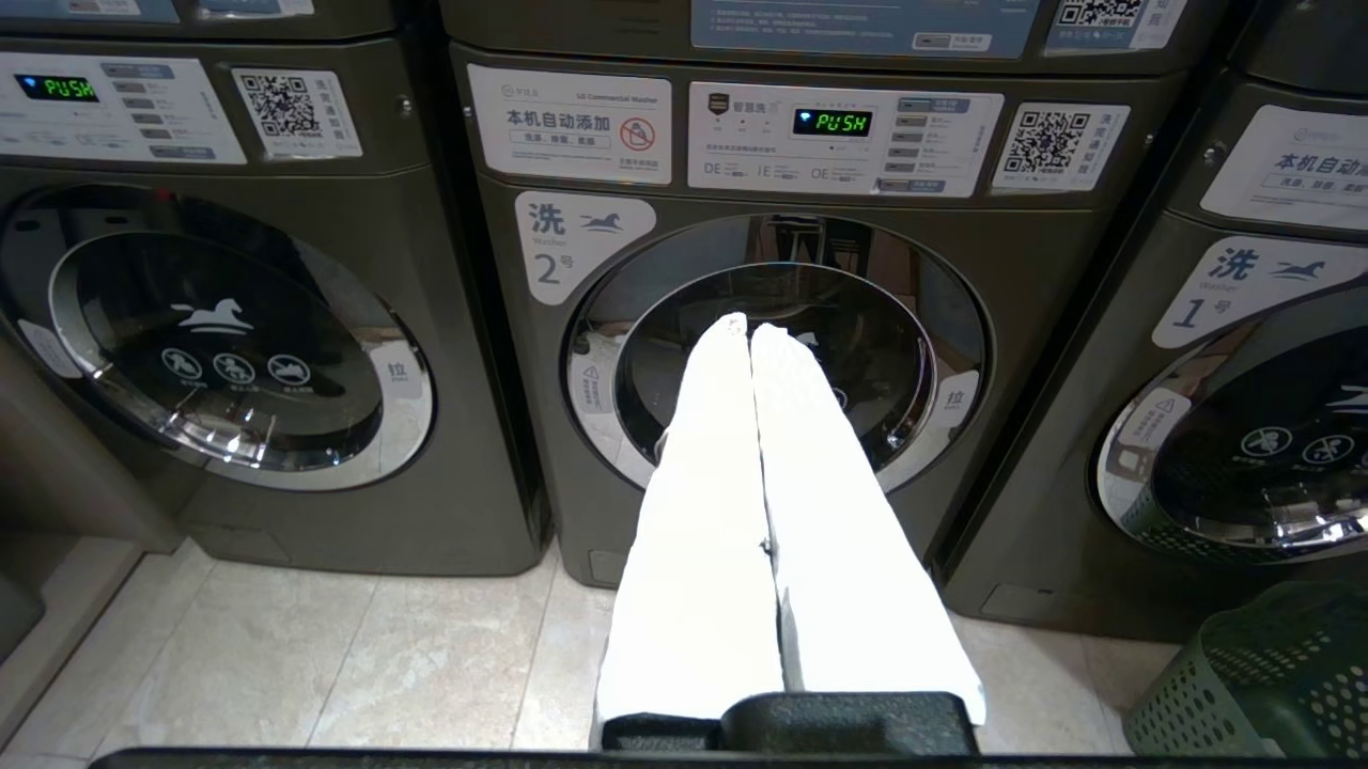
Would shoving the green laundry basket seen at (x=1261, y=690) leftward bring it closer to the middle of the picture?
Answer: yes
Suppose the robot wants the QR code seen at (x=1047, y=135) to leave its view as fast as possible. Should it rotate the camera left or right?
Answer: left
